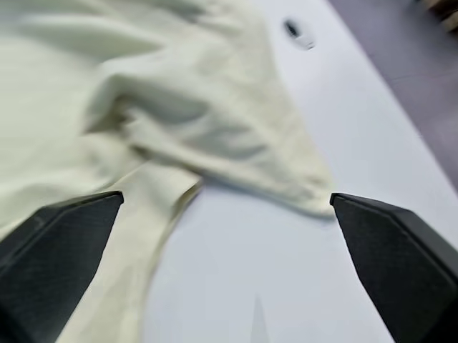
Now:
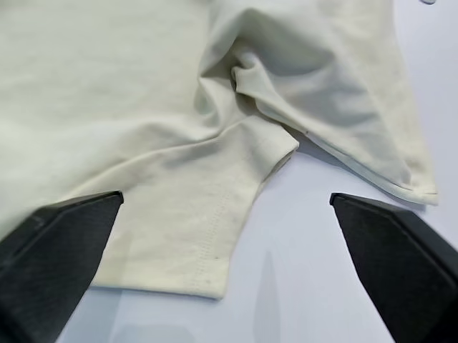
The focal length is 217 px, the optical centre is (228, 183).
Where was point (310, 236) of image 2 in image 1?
[232, 265]
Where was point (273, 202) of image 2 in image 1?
[189, 239]
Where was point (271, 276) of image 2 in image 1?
[194, 316]
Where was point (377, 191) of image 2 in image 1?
[287, 209]
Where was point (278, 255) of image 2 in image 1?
[200, 292]
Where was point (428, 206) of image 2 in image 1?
hidden
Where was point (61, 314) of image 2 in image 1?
on the gripper
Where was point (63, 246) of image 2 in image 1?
on the gripper
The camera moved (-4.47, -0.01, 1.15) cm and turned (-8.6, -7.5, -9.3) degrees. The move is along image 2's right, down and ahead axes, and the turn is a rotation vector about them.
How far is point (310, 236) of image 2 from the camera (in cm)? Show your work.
Same point in image 1: (232, 265)
Lens distortion: small
Corrected for the turn = (232, 265) rotated by (8.6, 7.5, 9.3) degrees = (249, 232)
Disparity in x = 249 − 310 = -61 px
Pixels from centre = 249 − 228 = 21 px
Depth = (focal length × move right − pixels from centre × move ahead) / disparity = (217 × (-4.47) − 21 × 1.15) / (-61) = (-969.99 − 24.15) / (-61) = -994.14 / (-61) = 16.3 cm
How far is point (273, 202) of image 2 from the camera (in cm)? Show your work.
Same point in image 1: (189, 239)
Lens distortion: small
Corrected for the turn = (189, 239) rotated by (8.6, 7.5, 9.3) degrees = (213, 200)
Disparity in x = 213 − 273 = -60 px
Pixels from centre = 213 − 228 = -15 px
Depth = (focal length × move right − pixels from centre × move ahead) / disparity = (217 × (-4.47) − (-15) × 1.15) / (-60) = (-969.99 − (-17.25)) / (-60) = -952.74 / (-60) = 15.9 cm
